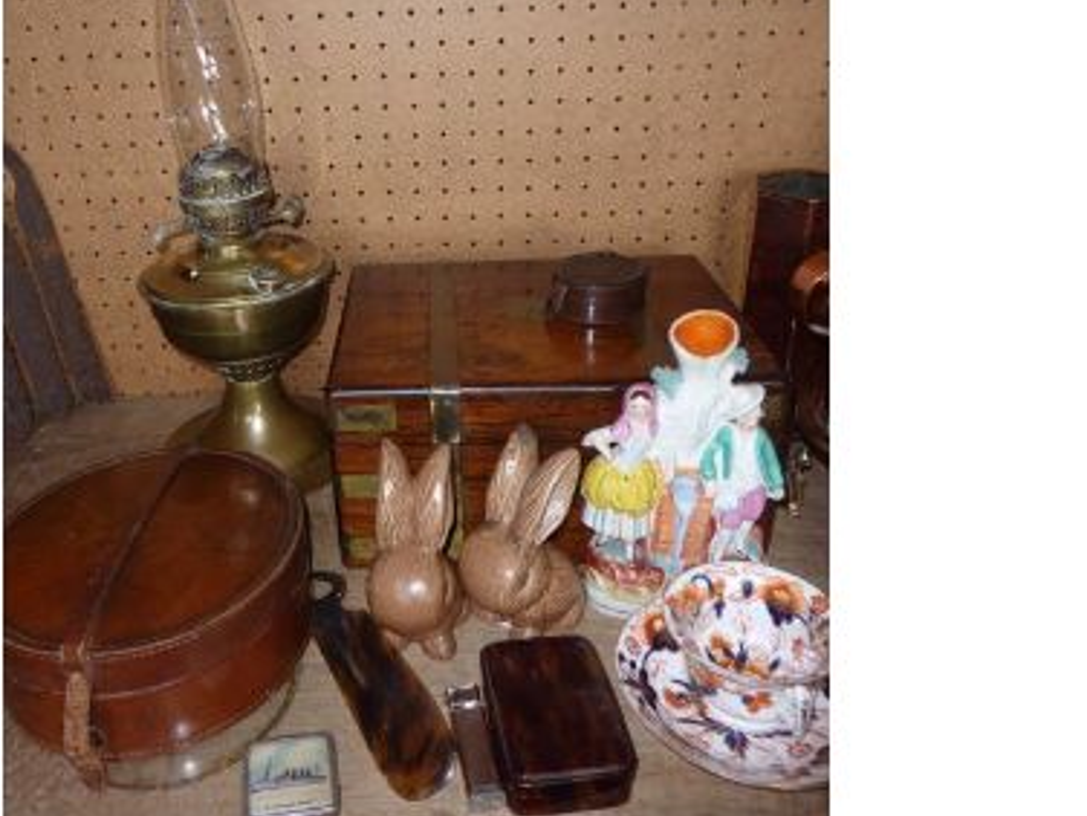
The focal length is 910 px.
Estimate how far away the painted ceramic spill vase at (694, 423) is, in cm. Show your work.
Opposite edges: (714, 309), (661, 568)
Actual size ≈ 23.5 cm
Apparent size = √((714 − 661)² + (568 − 309)²) = 264 px
Distance from the camera = focal length × actual size / apparent size = 910 × 23.5 / 264 = 81.0 cm
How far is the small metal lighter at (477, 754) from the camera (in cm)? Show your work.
Opposite edges: (461, 686), (487, 811)
Actual size ≈ 10.1 cm
Apparent size = √((487 − 461)² + (811 − 686)²) = 128 px
Distance from the camera = focal length × actual size / apparent size = 910 × 10.1 / 128 = 71.8 cm
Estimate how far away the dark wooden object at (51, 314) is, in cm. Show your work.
Opposite edges: (12, 146), (10, 449)
Actual size ≈ 39.4 cm
Apparent size = √((12 − 10)² + (449 − 146)²) = 303 px
Distance from the camera = focal length × actual size / apparent size = 910 × 39.4 / 303 = 118.3 cm
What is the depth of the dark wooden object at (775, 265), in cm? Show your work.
Opposite edges: (798, 168), (776, 355)
Actual size ≈ 22.5 cm
Apparent size = √((798 − 776)² + (355 − 168)²) = 188 px
Distance from the camera = focal length × actual size / apparent size = 910 × 22.5 / 188 = 108.9 cm
